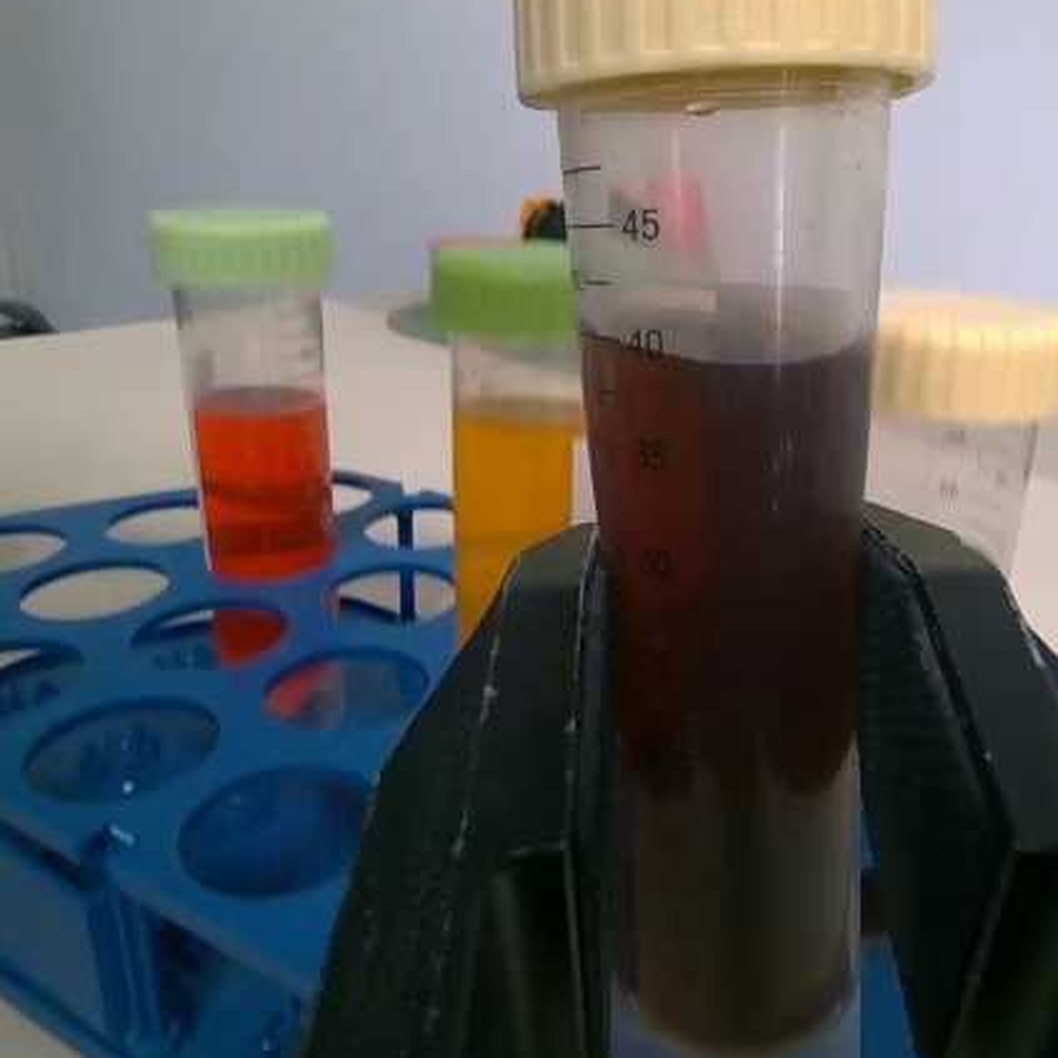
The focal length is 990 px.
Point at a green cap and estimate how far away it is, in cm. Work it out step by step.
Position in the image: (226, 246)
Opposite edges: (156, 247), (331, 247)
Size in the image = 331 - 156 = 175 px
Real size ≈ 3.2 cm
Depth = focal length · real size / size in the image = 990 · 3.2 / 175 = 18.1 cm
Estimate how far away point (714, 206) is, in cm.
7.1
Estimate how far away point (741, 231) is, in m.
0.072
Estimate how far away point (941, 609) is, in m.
0.074
